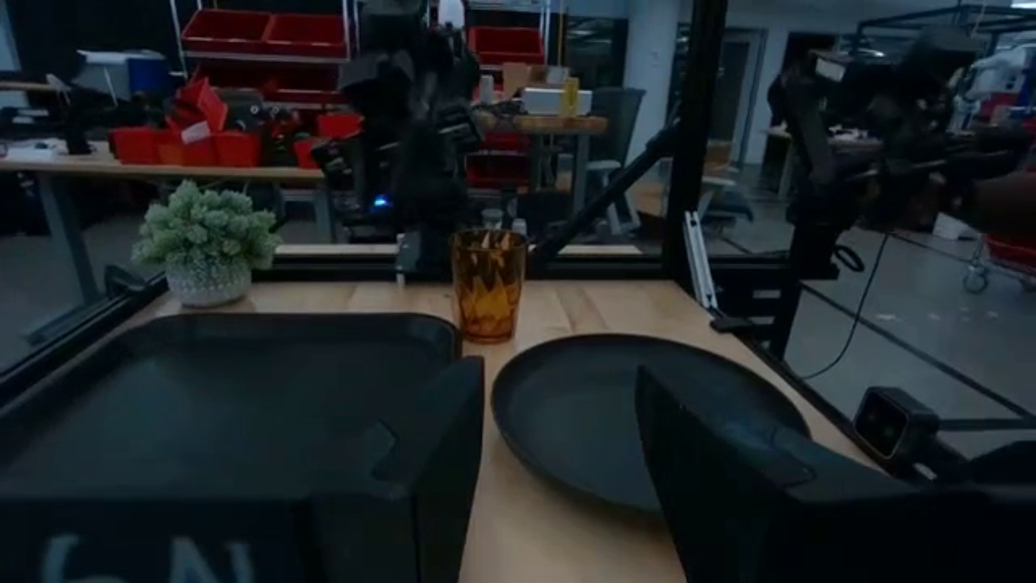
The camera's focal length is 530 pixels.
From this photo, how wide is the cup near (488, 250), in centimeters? approx. 7.4cm
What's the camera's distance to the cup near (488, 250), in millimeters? approx. 545mm
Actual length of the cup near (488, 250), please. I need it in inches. approx. 5.1in
